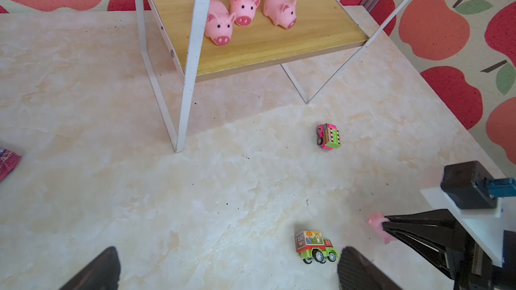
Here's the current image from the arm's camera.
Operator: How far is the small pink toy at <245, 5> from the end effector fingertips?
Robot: 0.248 metres
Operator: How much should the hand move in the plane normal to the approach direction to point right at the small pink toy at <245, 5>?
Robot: right 0.021 metres, then up 0.090 metres
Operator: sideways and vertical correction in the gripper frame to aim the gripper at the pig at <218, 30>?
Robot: left 0.009 metres, then up 0.068 metres
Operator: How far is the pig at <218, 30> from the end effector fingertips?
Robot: 0.204 metres
